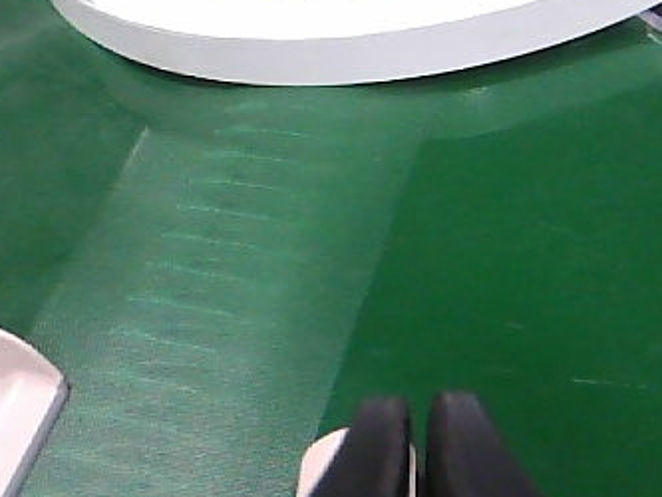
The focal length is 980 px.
[request] What's the spatial distance between the surface at x=659, y=152 and the surface at x=370, y=470? Round it.
[reply] 15 inches.
[request] How much further from the camera does the surface at x=247, y=44 appear to be than the surface at x=209, y=334? Round it.
[reply] 4 inches.
[request] Where along the depth axis is the surface at x=370, y=470, counting from the camera? Round it.
[reply] 4 inches.
[request] Tell me the distance from the viewpoint to the surface at x=420, y=50. Round it.
[reply] 20 inches.
[request] Please report the distance between the lens and the surface at x=659, y=152. Round it.
[reply] 18 inches.
[request] What's the depth of the surface at x=577, y=213 in this frame? Round it.
[reply] 17 inches.
[request] how far away is the surface at x=287, y=450 from the camera in this shot
Round it.
[reply] 15 inches.
